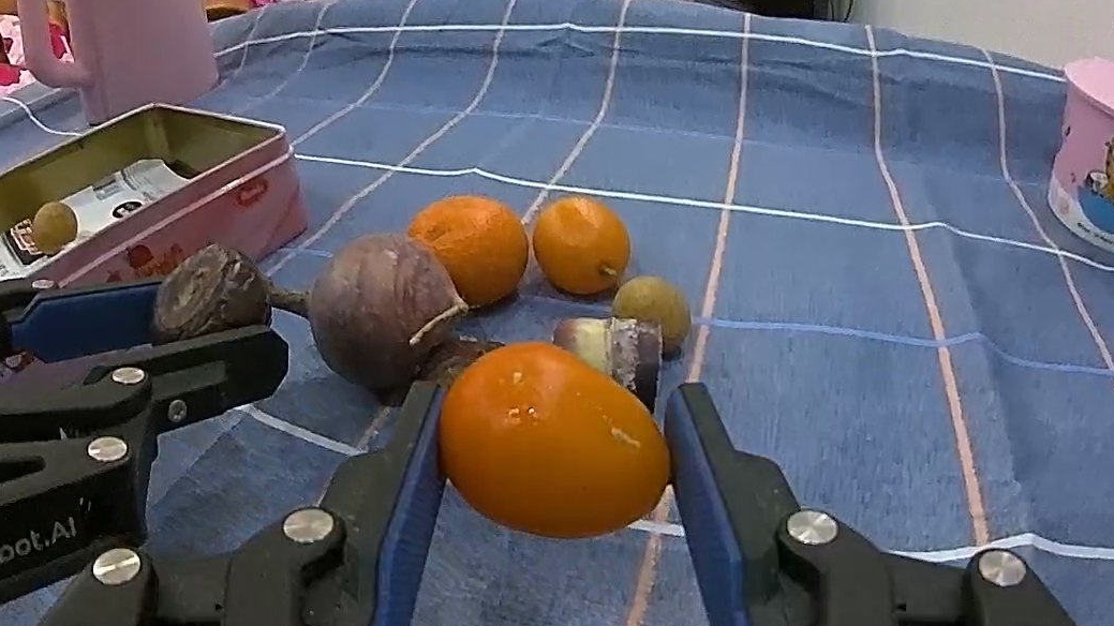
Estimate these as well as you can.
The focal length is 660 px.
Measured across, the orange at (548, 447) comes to 3.9 centimeters.
